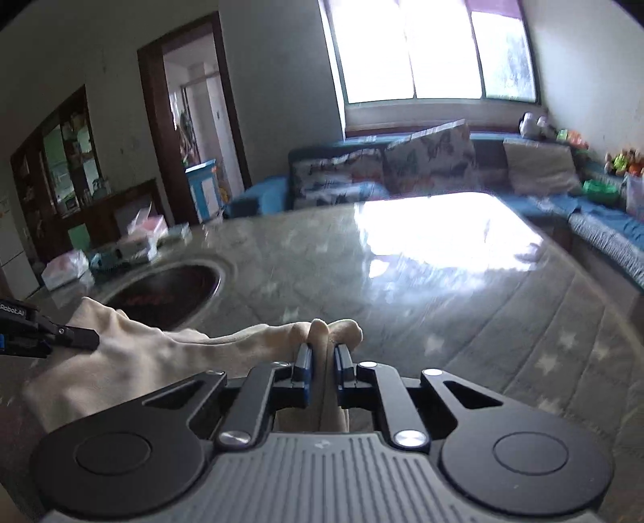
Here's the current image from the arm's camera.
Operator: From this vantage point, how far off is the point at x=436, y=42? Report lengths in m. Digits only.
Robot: 2.01
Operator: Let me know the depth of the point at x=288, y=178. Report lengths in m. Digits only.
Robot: 2.00
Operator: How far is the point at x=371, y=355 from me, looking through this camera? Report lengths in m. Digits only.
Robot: 0.24
